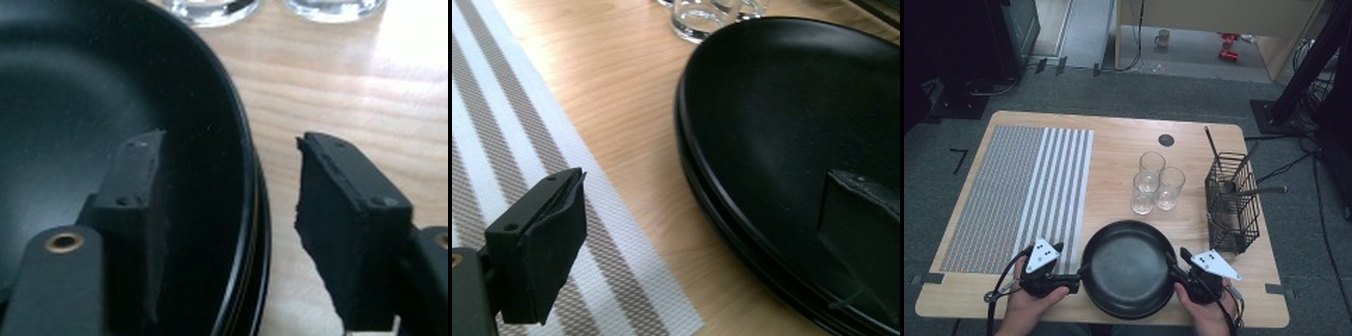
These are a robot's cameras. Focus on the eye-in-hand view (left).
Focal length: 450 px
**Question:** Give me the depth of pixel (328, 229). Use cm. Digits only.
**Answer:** 8.8

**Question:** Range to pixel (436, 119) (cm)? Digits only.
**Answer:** 18.4

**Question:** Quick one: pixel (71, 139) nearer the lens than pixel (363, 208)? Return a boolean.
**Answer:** false

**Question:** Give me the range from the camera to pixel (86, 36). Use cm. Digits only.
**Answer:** 18.3

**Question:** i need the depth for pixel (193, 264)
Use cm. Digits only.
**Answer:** 10.1

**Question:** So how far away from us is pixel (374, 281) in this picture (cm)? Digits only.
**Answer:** 7.7

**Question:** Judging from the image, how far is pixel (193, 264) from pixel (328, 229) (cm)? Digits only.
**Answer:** 3.1

